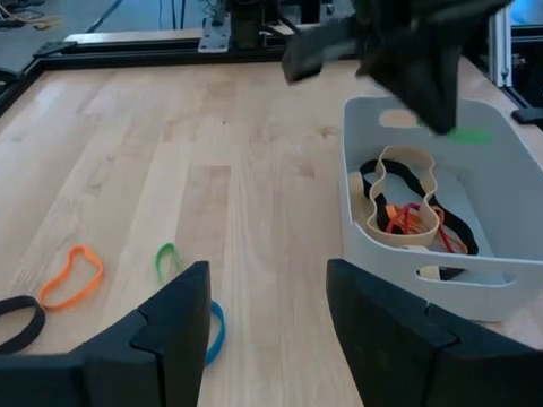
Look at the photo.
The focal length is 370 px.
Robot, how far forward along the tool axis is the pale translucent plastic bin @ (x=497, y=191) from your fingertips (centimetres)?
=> Around 20.0 cm forward.
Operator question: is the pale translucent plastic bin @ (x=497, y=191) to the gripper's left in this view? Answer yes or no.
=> no
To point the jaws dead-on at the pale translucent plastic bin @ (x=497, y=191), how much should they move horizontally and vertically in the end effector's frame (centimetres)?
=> It's 21.5 cm right and 3.7 cm down.
